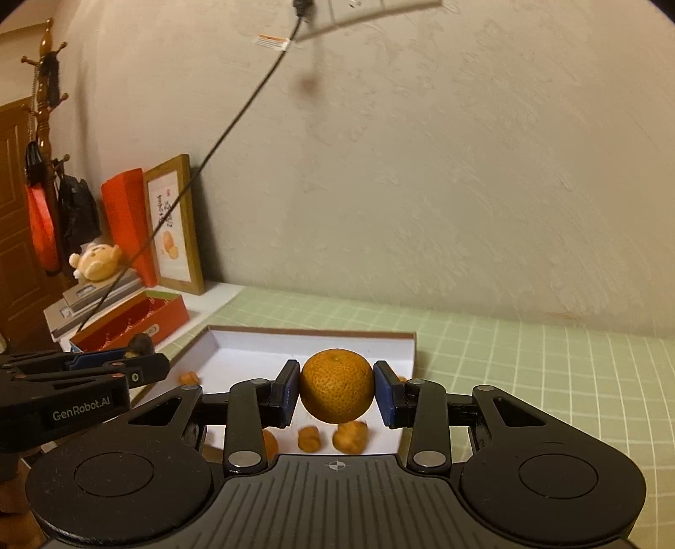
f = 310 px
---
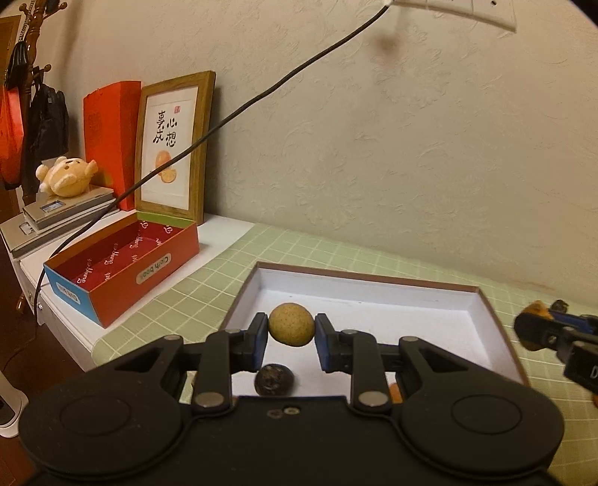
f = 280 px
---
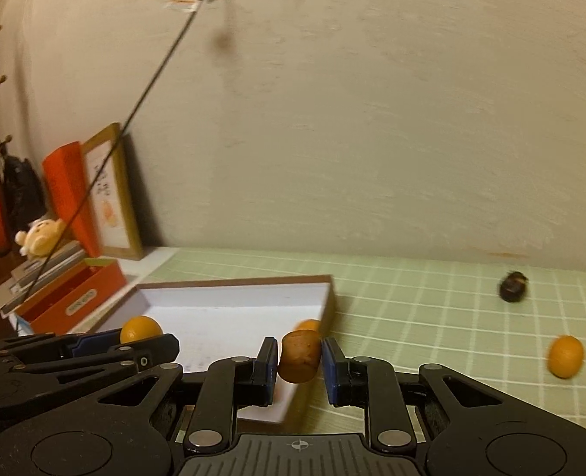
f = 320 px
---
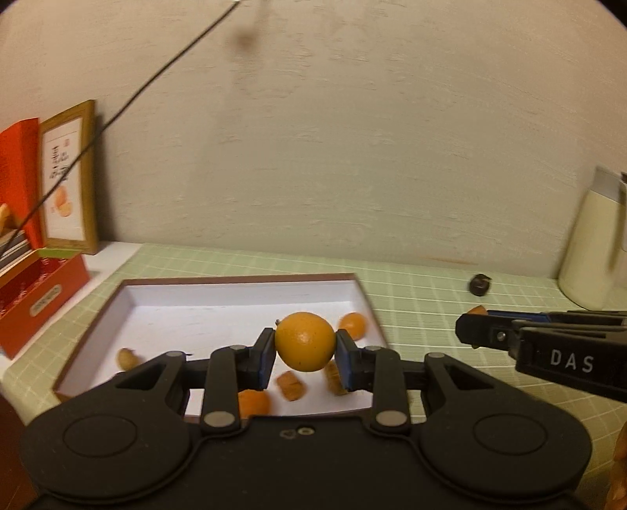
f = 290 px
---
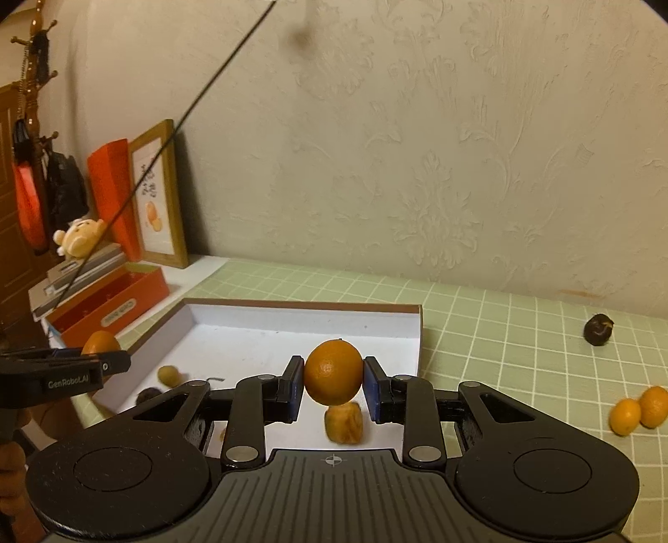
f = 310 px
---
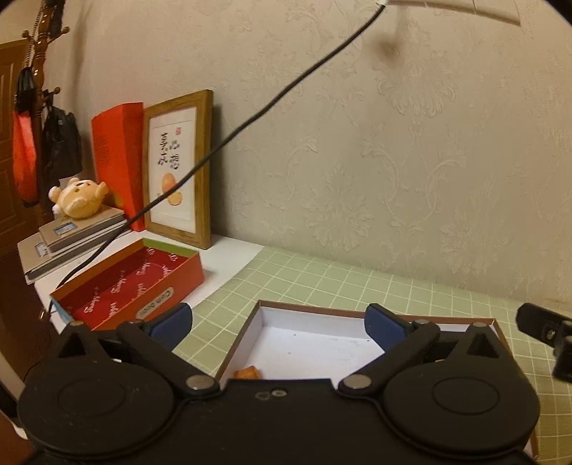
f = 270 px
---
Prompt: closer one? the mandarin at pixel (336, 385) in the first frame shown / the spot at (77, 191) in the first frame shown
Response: the mandarin at pixel (336, 385) in the first frame shown

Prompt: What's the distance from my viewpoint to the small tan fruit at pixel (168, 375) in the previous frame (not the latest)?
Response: 30.8 centimeters

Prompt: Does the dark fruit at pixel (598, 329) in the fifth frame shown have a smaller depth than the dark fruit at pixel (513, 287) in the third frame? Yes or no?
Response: yes

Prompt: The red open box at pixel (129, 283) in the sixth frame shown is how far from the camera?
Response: 45.1 centimeters

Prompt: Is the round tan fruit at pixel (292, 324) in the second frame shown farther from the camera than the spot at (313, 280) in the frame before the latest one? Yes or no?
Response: no

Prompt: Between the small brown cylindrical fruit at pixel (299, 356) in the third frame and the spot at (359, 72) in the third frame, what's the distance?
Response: 40.8 centimeters

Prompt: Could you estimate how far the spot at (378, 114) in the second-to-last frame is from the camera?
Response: 38.6 centimeters

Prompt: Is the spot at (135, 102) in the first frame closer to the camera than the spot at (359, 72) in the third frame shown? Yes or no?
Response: no

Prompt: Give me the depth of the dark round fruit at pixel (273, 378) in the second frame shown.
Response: 24.0 centimeters

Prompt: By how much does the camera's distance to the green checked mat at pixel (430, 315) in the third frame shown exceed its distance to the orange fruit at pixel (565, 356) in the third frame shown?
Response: 14.7 centimeters

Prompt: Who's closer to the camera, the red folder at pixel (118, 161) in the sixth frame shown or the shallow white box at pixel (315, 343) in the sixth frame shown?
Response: the shallow white box

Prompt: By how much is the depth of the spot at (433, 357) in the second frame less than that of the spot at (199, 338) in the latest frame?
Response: 25.2 centimeters

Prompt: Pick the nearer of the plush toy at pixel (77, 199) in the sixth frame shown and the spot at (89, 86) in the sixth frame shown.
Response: the plush toy at pixel (77, 199) in the sixth frame shown

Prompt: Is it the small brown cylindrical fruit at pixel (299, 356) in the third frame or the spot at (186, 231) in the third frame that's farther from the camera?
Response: the spot at (186, 231) in the third frame

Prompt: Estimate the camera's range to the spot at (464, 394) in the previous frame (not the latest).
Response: 8.3 centimeters

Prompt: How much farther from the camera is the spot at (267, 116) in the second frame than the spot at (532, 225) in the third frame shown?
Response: 15.3 centimeters

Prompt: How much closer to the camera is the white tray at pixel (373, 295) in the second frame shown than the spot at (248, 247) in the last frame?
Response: 19.7 centimeters

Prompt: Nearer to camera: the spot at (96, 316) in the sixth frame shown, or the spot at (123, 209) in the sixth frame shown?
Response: the spot at (96, 316) in the sixth frame shown

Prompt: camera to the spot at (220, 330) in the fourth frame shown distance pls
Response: 34.2 centimeters

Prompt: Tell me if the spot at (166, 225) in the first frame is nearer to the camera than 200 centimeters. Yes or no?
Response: yes

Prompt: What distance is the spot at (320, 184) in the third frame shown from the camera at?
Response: 51.4 centimeters

